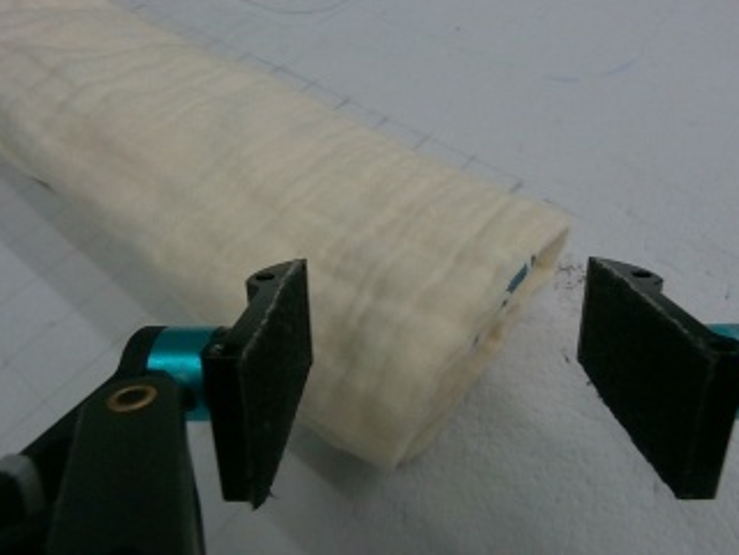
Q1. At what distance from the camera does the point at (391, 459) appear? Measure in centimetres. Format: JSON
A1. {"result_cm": 10.9}

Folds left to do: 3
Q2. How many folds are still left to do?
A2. 3 folds

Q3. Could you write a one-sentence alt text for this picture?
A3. A folded cream-colored cloth lies on a pale surface with faint grid lines, between two black gripper fingers.

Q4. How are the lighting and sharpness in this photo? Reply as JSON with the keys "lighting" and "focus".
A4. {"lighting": "dim and fairly even, with soft shadows", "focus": "somewhat soft and grainy"}

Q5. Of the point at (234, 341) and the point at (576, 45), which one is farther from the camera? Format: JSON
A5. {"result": "point at (576, 45)"}

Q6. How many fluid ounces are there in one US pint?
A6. 16 fluid ounces

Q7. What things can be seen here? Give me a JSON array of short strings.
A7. ["folded cream cloth", "black gripper fingers", "pale surface with grid lines"]

